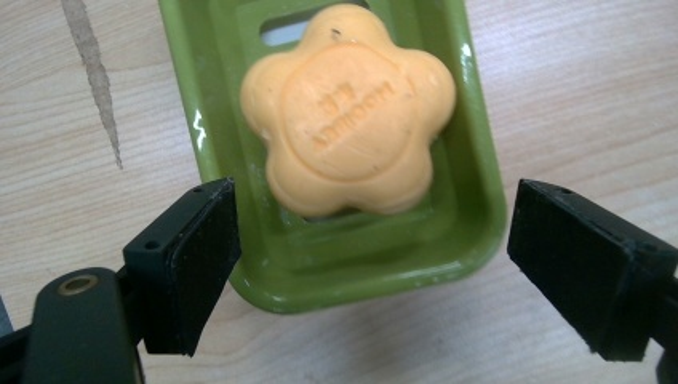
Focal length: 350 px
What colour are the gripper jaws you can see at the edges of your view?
The gripper jaws are black.
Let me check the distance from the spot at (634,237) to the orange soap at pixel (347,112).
68 mm
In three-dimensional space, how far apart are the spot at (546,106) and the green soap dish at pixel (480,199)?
60 mm
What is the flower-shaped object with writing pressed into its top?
A bar of soap
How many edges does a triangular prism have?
Nine edges
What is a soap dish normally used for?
It is used to hold a bar of soap and let water drain off it.
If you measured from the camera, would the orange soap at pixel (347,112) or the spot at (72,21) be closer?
the orange soap at pixel (347,112)
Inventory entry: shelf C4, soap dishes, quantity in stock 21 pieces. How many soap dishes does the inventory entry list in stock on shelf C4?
The entry lists 21 pieces in stock.
